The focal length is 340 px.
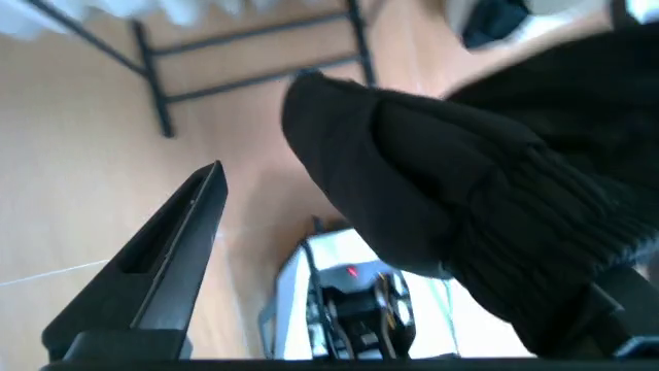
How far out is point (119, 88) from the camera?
1152 mm

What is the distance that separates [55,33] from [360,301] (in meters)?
1.346

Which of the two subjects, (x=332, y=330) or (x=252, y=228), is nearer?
(x=332, y=330)

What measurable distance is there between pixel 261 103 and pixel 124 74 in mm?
473

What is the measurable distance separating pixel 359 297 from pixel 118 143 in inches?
37.82

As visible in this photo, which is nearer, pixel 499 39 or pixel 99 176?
pixel 499 39

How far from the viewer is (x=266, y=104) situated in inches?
47.56

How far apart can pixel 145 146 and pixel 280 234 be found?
1.831ft

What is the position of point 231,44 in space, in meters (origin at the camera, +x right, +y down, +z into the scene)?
(-0.339, -0.488, 1.184)

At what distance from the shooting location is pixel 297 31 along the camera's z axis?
3.958ft

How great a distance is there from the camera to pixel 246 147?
120.6cm

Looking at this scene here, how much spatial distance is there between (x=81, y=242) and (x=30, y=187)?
247 mm

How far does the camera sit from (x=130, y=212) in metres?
1.165

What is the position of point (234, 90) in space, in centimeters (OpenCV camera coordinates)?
(-33.0, -33.1, 119.4)

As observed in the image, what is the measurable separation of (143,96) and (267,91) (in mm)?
423

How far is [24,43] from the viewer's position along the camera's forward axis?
1120mm

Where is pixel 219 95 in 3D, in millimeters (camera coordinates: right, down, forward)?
(-379, -312, 1189)

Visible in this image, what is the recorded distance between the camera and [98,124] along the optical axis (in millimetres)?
1147

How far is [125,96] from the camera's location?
115.5 cm

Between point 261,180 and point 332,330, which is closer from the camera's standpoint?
point 332,330

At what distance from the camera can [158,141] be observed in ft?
3.842
